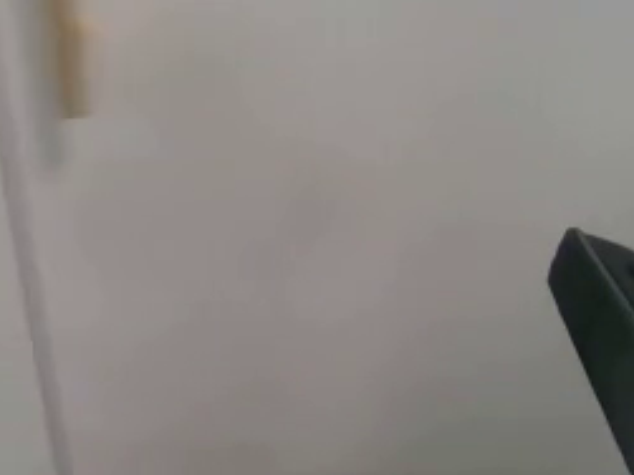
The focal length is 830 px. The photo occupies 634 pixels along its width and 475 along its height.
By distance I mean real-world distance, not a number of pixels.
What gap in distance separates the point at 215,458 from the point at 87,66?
27.3cm

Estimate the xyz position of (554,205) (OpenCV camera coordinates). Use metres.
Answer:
(0.103, -0.013, 0.388)

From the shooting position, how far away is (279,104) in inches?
13.67

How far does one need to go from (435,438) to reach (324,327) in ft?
0.387

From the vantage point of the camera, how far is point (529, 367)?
1.499 feet

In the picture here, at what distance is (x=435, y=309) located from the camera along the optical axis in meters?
0.426

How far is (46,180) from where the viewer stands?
365mm

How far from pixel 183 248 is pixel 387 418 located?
0.558ft

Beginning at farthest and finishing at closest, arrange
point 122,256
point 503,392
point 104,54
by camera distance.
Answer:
point 503,392
point 122,256
point 104,54

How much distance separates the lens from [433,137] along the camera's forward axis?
362 millimetres

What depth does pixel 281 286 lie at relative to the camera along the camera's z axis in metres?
0.412

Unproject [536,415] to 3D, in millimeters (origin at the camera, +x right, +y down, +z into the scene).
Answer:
(122, 102, 484)

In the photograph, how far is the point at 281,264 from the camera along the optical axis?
15.88 inches

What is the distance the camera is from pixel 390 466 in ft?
1.682

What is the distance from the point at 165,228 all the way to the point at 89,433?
6.88 inches

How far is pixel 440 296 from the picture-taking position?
421 mm

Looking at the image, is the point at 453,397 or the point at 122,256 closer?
the point at 122,256

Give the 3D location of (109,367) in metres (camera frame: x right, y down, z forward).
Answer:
(-0.117, 0.073, 0.447)

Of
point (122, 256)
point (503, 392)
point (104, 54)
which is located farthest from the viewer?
point (503, 392)

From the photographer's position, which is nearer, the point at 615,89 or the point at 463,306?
the point at 615,89

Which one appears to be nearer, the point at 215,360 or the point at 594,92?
the point at 594,92

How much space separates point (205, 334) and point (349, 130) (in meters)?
0.143

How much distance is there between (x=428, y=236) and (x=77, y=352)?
0.651 ft
